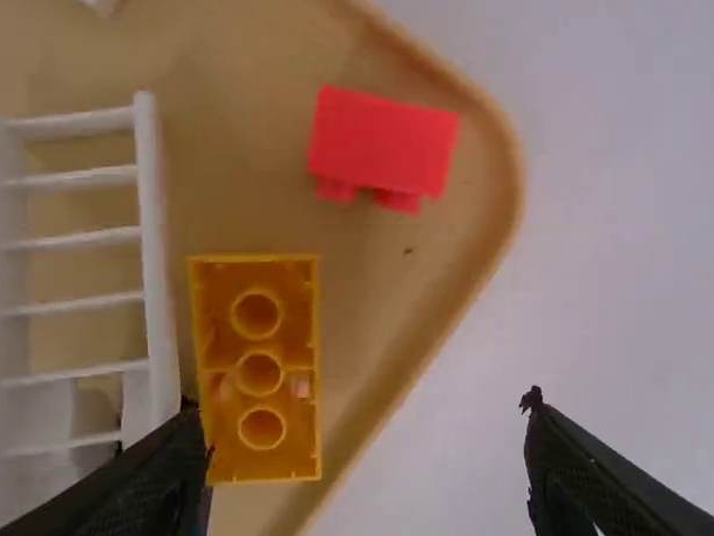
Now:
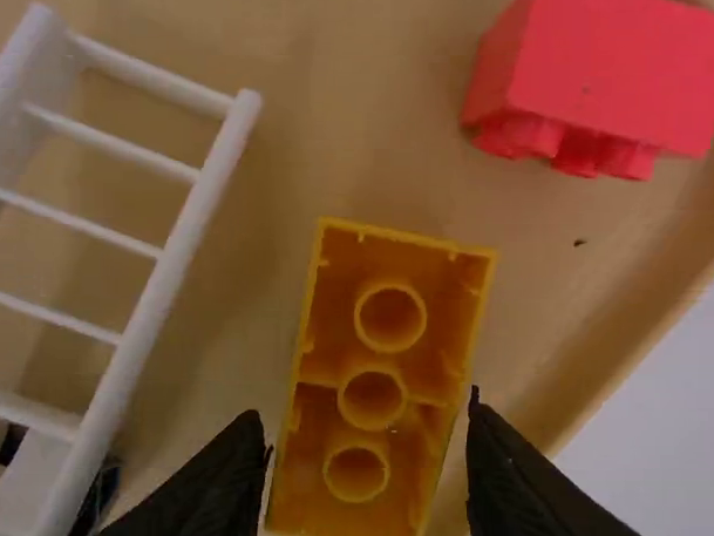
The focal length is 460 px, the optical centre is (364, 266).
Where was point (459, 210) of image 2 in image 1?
[316, 234]
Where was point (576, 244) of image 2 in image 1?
[405, 253]
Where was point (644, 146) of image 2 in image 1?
[398, 192]
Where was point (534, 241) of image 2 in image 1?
[374, 252]
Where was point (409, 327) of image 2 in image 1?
[274, 321]
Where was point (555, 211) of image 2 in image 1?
[386, 230]
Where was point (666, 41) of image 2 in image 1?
[401, 130]
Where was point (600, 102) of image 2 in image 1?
[367, 168]
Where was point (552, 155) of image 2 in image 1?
[349, 200]
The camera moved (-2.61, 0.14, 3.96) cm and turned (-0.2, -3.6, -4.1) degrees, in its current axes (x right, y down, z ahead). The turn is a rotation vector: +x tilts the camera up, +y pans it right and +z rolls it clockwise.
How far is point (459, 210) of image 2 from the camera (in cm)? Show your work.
In image 1: (316, 234)
Lens distortion: small
Without the rotation = (316, 234) rotated by (0.2, 3.6, 4.1) degrees = (347, 230)
Parallax in x = 347 - 459 = -112 px
Pixels from centre = 347 - 364 = -17 px
Depth = (focal length * move right - pixels from centre * move ahead) / parallax = (460 * (-2.61) - (-17) * 3.96) / (-112) = (-1200.6 - (-67.32)) / (-112) = -1133.28 / (-112) = 10.1 cm
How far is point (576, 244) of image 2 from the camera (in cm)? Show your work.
In image 1: (405, 253)
Lens distortion: small
Without the rotation = (405, 253) rotated by (0.2, 3.6, 4.1) degrees = (435, 255)
Parallax in x = 435 - 576 = -141 px
Pixels from centre = 435 - 364 = 71 px
Depth = (focal length * move right - pixels from centre * move ahead) / parallax = (460 * (-2.61) - 71 * 3.96) / (-141) = (-1200.6 - 281.16) / (-141) = -1481.76 / (-141) = 10.5 cm
